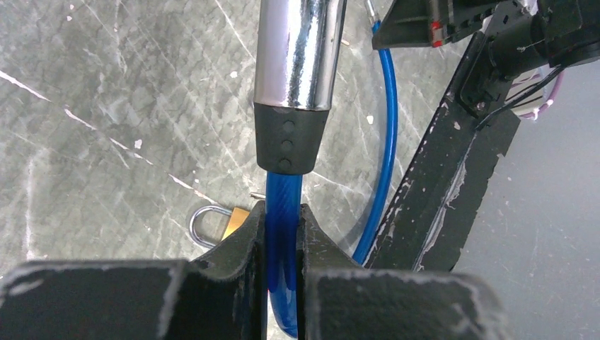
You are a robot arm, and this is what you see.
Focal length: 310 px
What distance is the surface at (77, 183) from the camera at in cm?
approx. 25.5 cm
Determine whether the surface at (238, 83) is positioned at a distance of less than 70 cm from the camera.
yes
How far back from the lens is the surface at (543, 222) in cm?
approx. 43.7 cm
